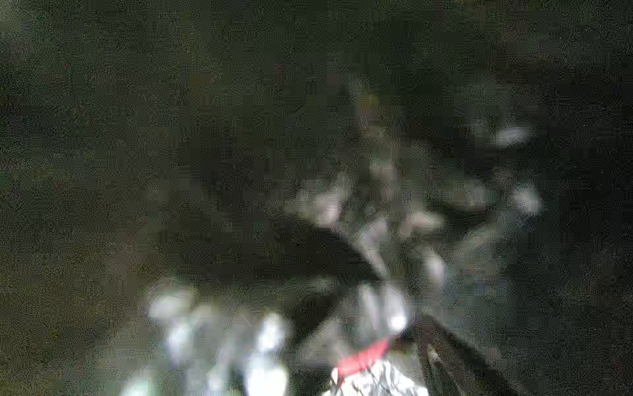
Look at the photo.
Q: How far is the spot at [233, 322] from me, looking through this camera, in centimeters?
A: 13.9
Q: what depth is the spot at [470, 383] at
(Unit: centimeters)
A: 6.2
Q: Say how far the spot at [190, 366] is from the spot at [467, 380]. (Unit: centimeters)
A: 8.4
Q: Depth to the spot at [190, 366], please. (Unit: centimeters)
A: 7.1
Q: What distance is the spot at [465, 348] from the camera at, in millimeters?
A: 70
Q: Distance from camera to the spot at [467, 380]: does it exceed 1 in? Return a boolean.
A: true
